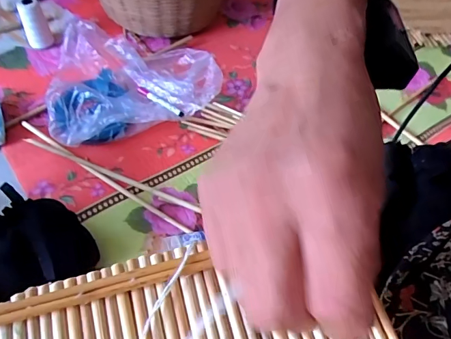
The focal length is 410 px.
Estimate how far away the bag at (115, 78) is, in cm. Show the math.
Endpoints: (51, 82), (222, 82)
Actual span ≈ 33.5 cm
Span in the image = 222 - 51 = 171 px
Depth = focal length × actual span / span in the image = 410 × 33.5 / 171 = 80.3 cm
